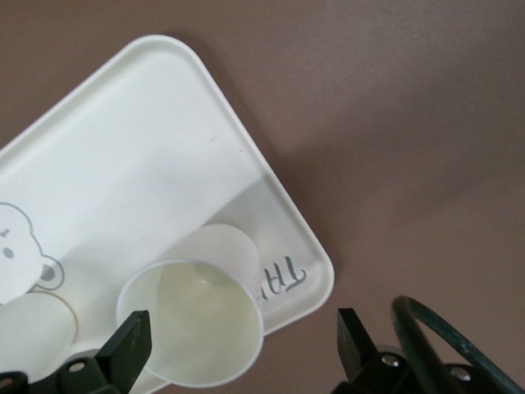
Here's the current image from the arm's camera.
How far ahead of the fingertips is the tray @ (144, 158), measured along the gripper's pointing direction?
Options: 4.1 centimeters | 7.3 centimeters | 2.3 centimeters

7.3 centimeters

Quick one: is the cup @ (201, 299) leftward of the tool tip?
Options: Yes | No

Yes

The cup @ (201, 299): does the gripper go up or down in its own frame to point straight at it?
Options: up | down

down

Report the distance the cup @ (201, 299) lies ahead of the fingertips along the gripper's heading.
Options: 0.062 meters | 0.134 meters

0.062 meters

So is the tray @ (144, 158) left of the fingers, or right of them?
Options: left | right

left

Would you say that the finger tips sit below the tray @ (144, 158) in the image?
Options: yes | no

yes

